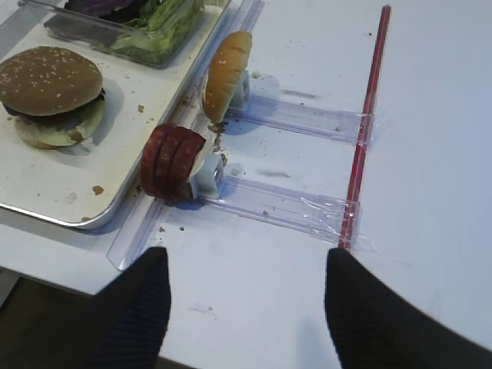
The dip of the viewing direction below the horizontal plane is 57 degrees.
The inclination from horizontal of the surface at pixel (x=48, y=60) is 12 degrees.
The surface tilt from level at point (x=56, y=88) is 21 degrees.
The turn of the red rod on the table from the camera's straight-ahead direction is 19 degrees.
